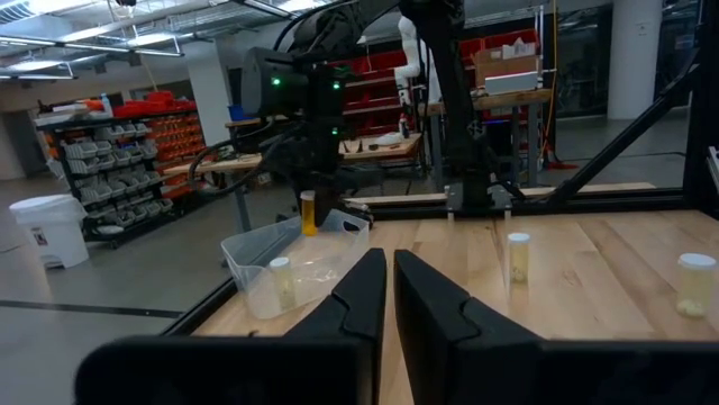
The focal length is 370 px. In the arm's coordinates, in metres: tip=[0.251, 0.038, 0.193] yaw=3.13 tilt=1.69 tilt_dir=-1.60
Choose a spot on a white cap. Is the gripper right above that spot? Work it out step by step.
White cap: pixel (692, 260)
Going straight down, the gripper lands: below the picture
Offset right in the picture ≈ 0.311 m
Offset up in the picture ≈ 0.243 m
Picture right, in the arm's axes = (cos(yaw), sin(yaw)) = (cos(3.13), sin(3.13)) = (-1.000, 0.012)
Picture up, in the arm's axes = (-sin(yaw), cos(yaw)) = (-0.012, -1.000)
Move = offset right * picture right + offset up * picture up = 0.311 * (-1.000, 0.012) + 0.243 * (-0.012, -1.000) = (-0.314, -0.239) m
Target = tip + move = (0.251, 0.038) + (-0.314, -0.239) = (-0.063, -0.201) m
Length of the move = sqrt((-0.314)^2 + (-0.239)^2) = 0.395 m
Lined up (within 0.02 m)? 0.395 >= 0.02, so no
